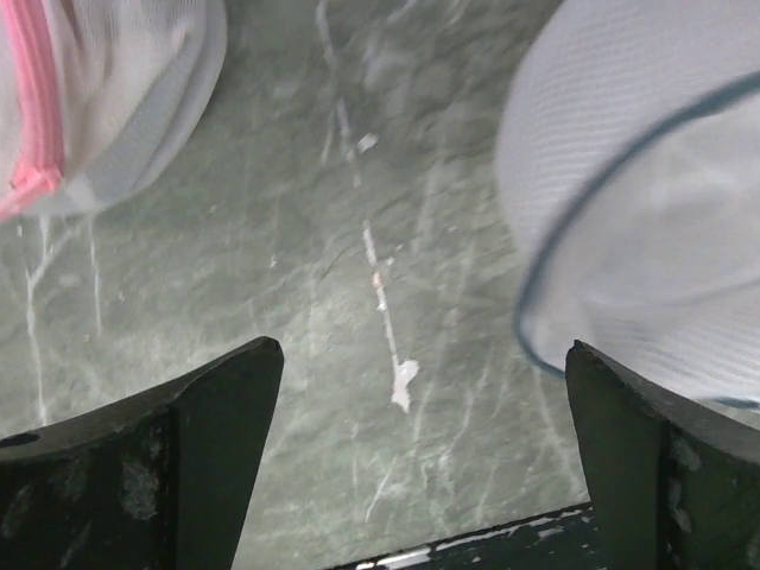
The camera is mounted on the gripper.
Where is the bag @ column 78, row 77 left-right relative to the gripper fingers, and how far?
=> Roughly 94 mm to the left for the bag @ column 78, row 77.
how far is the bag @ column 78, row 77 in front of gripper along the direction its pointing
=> Around 51 mm to go.
